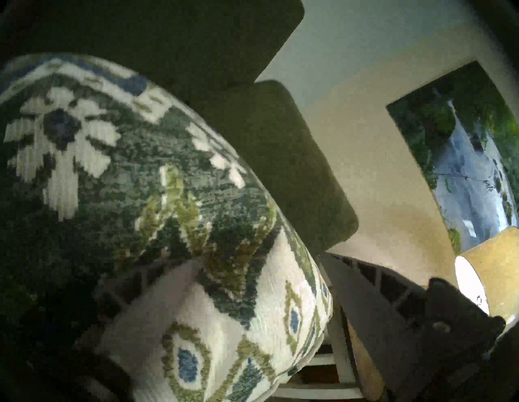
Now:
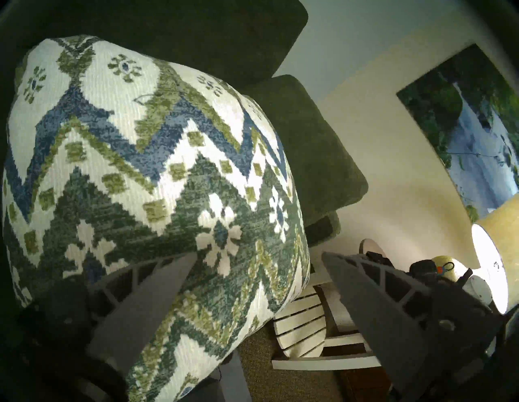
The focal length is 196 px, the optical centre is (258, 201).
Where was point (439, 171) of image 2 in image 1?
[423, 192]
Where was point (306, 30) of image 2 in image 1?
[299, 30]
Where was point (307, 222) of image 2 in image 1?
hidden
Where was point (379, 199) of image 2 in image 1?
[359, 216]
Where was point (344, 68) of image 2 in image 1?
[334, 75]
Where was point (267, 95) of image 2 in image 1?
[247, 103]
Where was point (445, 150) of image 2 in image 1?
[432, 170]
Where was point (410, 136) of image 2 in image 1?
[396, 152]
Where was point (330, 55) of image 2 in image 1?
[320, 59]
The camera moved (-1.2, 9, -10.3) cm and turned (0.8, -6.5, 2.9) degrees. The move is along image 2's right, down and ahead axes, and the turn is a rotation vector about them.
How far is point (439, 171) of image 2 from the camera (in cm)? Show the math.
Same point in image 1: (423, 192)
Lens distortion: too large to triangulate
Estimated depth ≈ 104.8 cm
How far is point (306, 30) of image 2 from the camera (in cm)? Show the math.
Same point in image 1: (299, 30)
Lens distortion: too large to triangulate
Estimated depth ≈ 95.0 cm
